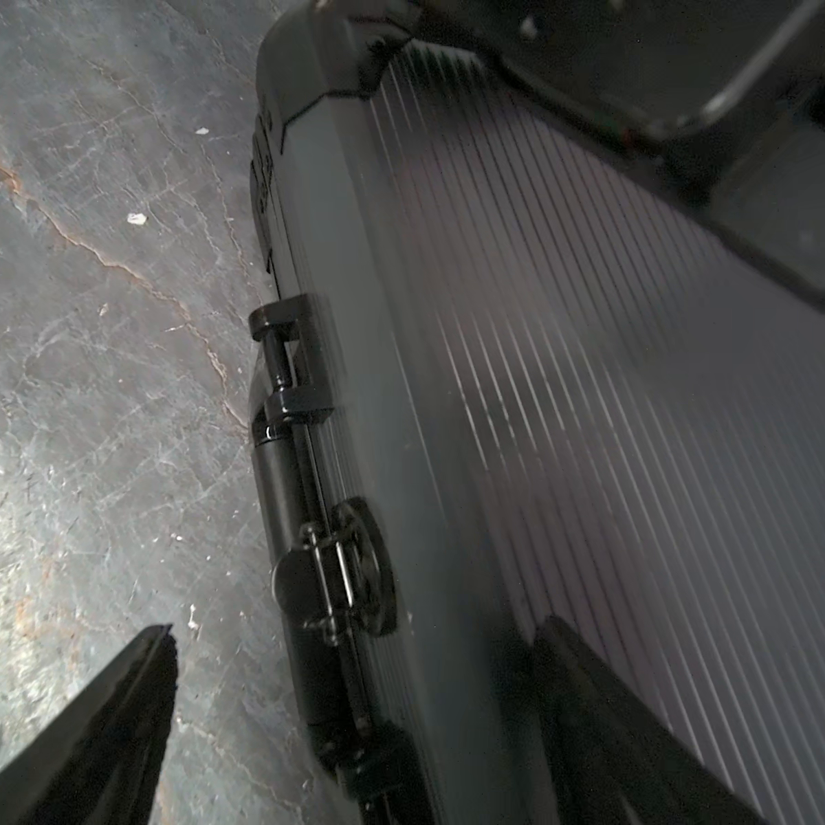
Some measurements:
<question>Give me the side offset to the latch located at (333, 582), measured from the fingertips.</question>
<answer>left: 0.4 centimeters</answer>
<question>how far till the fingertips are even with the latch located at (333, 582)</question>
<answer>2.1 centimeters</answer>
